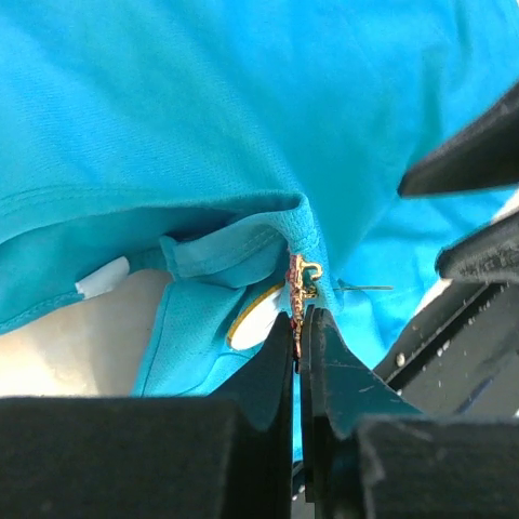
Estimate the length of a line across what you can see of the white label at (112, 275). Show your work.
Physical span: about 2.6 cm
Endpoints: (82, 293), (129, 265)
Apparent span = sqrt((129 - 82)^2 + (293 - 265)^2) = 55 px
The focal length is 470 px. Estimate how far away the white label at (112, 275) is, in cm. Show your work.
Distance = focal length * physical span / apparent span = 470 * 2.6 / 55 = 22.2 cm
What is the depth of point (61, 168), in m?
0.210
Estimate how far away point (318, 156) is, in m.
0.309
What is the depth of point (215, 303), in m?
0.231
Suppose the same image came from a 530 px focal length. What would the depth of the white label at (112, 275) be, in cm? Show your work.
Distance = focal length * physical span / apparent span = 530 * 2.6 / 55 = 25.1 cm
